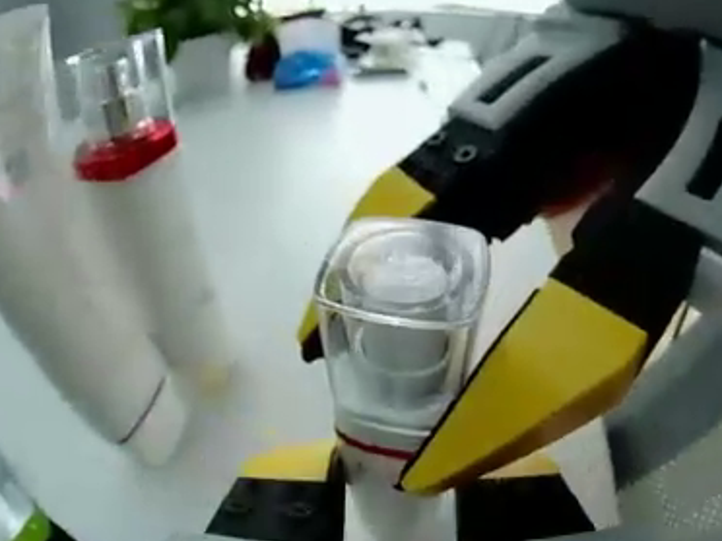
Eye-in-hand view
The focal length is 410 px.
Query: Find the depth of pixel 171,254.
Result: 14.9 centimetres
Query: Pixel 297,148 further away than pixel 107,229?
Result: yes
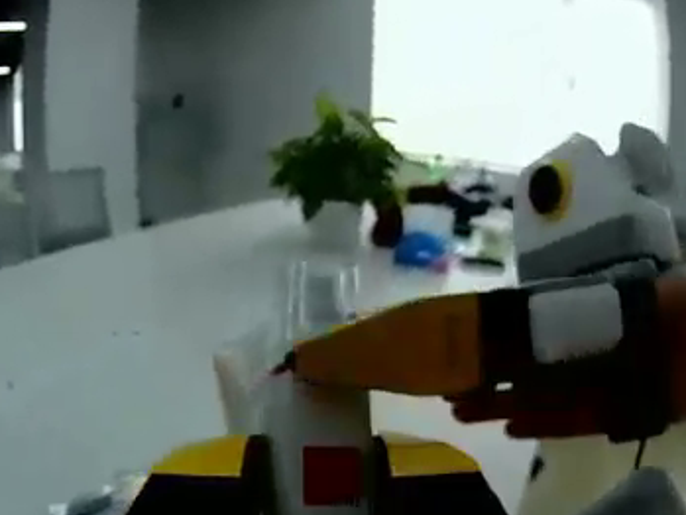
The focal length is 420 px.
Query: Find the depth of pixel 339,89.
Result: 243.2 centimetres
Query: Pixel 299,488 further away than pixel 71,445?
Result: no
